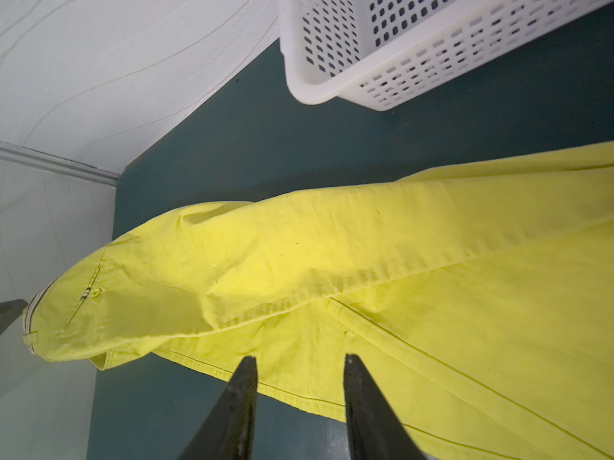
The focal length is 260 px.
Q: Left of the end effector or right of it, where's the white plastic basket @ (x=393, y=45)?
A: right
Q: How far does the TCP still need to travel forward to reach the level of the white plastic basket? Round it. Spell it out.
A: thirteen centimetres
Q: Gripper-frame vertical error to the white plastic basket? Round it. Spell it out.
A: eleven centimetres up
